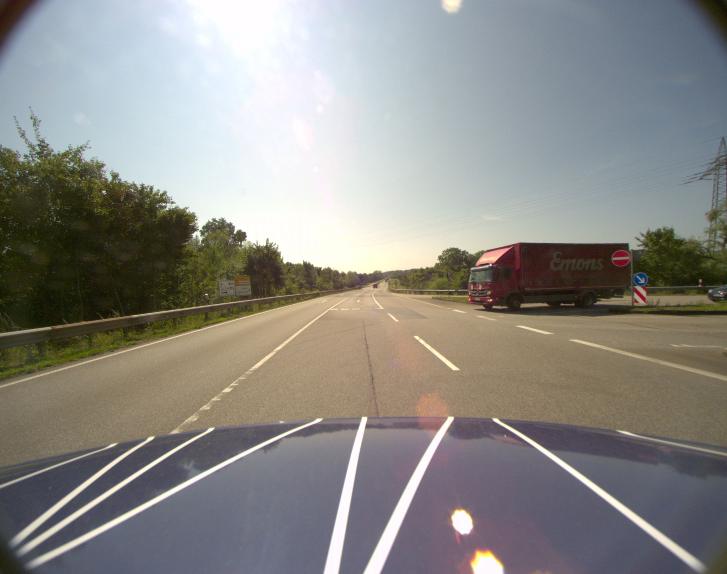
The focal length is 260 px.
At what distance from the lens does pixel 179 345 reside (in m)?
7.43

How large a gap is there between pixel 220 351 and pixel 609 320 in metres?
13.8

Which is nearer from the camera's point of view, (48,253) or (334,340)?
(334,340)

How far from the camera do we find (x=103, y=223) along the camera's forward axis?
10226 millimetres

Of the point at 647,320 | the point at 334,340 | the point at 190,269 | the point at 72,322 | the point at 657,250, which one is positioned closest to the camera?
the point at 334,340

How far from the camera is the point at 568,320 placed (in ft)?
33.9

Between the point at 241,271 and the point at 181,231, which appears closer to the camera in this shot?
the point at 181,231

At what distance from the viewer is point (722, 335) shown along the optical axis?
273 inches

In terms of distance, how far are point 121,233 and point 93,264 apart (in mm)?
4135

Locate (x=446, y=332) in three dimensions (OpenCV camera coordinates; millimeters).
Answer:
(2725, 1427, 8513)

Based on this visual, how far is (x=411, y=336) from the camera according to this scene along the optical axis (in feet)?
26.1

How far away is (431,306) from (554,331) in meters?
10.1

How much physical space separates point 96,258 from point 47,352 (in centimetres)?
1100

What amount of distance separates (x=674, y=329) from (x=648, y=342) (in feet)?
10.2

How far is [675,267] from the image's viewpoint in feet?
103

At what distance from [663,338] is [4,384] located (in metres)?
14.6

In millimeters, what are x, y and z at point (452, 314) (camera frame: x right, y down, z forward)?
(4598, 1276, 13407)

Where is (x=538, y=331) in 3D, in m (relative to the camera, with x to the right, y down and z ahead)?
(5.67, 1.37, 8.33)

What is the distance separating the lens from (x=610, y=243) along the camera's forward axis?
1432 centimetres

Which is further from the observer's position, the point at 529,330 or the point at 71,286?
the point at 71,286

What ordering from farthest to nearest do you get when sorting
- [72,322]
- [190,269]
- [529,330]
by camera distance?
[190,269], [72,322], [529,330]

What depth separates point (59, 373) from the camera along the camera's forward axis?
5.11m

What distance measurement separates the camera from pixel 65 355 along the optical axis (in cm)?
616
